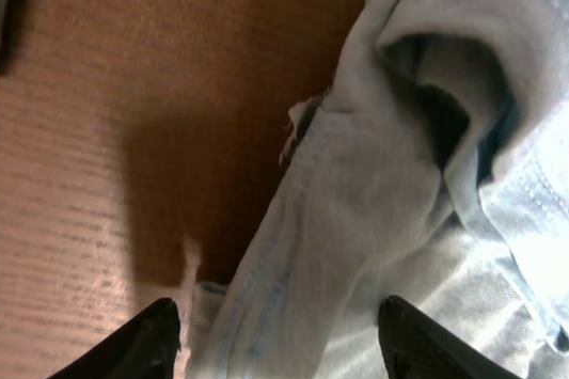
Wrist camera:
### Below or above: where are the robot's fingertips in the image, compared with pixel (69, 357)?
Above.

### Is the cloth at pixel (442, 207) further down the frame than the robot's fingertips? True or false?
False.

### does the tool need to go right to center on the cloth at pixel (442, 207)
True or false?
True.

